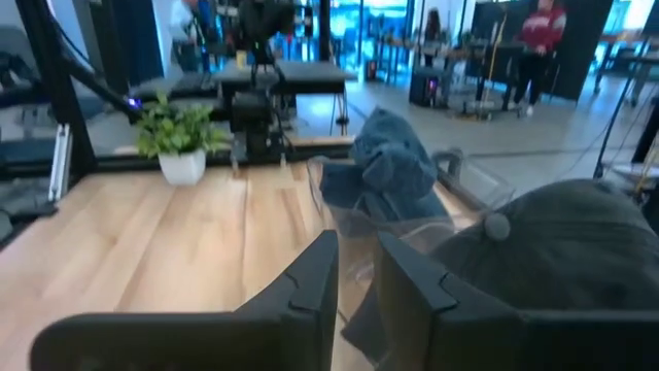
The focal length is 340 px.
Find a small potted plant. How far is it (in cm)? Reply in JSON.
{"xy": [181, 134], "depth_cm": 58.0}
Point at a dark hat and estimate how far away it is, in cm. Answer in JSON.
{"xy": [577, 247], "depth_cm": 20.2}
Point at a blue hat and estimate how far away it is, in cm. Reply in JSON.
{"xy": [396, 164], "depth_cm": 36.7}
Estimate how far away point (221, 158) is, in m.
0.739
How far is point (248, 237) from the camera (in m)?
0.499
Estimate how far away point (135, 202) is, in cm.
58.9
